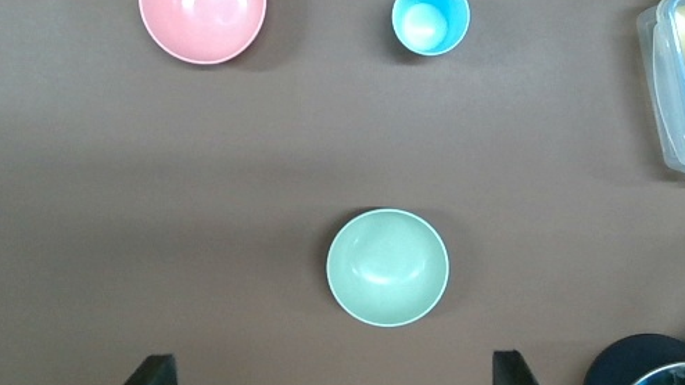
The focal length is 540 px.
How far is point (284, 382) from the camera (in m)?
0.670
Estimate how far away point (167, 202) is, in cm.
64.2
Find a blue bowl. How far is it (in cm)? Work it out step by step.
Position in the image: (431, 10)
Edges: (393, 15), (469, 15)
Span in pixels = 469 - 393 = 76 px
True span ≈ 8.2 cm
Depth = focal length × true span / span in pixels = 540 × 8.2 / 76 = 58.3 cm
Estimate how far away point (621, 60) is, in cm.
61.0
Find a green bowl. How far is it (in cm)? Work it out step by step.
Position in the image: (388, 259)
Edges: (327, 267), (448, 267)
Span in pixels = 448 - 327 = 121 px
True span ≈ 14.0 cm
Depth = focal length × true span / span in pixels = 540 × 14.0 / 121 = 62.5 cm
